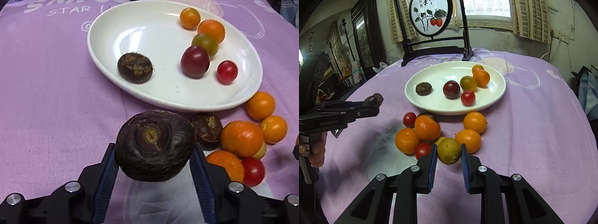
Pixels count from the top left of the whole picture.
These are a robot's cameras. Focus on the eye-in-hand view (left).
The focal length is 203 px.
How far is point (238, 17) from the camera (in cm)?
41.1
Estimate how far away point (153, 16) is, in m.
0.343
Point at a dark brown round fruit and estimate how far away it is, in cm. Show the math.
Pixel: (155, 146)
Edges: (117, 134), (189, 157)
Size in the image = sqrt((189 - 117)^2 + (157 - 134)^2) = 76 px
Actual size ≈ 4.2 cm
Distance from the camera = focal length * actual size / size in the image = 203 * 4.2 / 76 = 11.2 cm
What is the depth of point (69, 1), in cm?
37.2
